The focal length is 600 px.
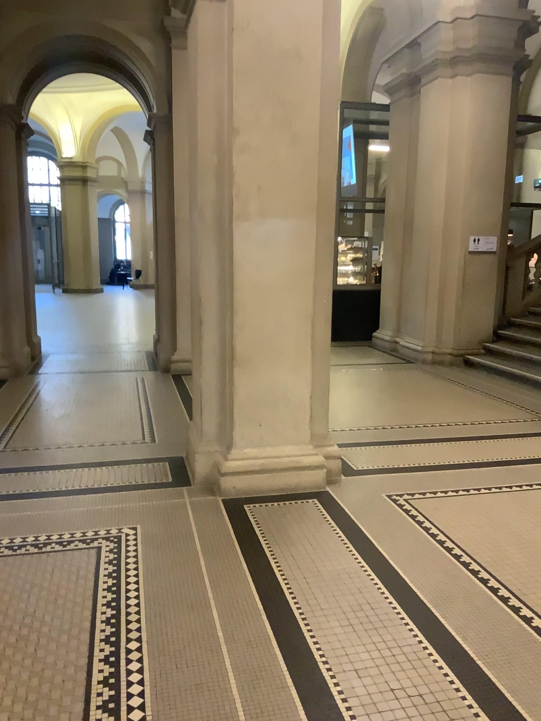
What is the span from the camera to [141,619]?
8.19 ft

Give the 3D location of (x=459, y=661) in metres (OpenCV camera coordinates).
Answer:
(0.71, 1.16, 2.26)

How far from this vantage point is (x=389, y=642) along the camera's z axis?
2.38m

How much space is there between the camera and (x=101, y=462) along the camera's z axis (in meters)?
4.34

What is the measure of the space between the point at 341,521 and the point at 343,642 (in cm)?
113

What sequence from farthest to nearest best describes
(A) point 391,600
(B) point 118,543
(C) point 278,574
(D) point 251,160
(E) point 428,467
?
(E) point 428,467 > (D) point 251,160 > (B) point 118,543 > (C) point 278,574 > (A) point 391,600

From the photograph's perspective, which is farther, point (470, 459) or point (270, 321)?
point (470, 459)

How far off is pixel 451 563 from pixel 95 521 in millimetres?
1940

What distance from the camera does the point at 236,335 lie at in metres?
3.76

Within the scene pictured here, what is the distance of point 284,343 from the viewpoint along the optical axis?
3.84 m

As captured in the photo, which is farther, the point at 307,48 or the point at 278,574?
the point at 307,48

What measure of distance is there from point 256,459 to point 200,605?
4.48ft

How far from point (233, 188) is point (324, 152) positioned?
2.25 ft

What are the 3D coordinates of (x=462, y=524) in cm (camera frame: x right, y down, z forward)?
(110, 98, 343)

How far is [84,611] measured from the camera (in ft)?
8.38

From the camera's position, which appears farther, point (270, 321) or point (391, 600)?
point (270, 321)

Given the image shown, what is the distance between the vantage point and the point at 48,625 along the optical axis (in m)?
2.45

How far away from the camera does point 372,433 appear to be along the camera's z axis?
4.91m

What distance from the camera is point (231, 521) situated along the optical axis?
136 inches

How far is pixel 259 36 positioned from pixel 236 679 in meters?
3.30

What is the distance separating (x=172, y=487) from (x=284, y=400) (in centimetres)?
94

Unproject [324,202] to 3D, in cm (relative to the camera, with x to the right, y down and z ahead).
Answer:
(36, -98, 392)

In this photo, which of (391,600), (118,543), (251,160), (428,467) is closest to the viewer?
(391,600)
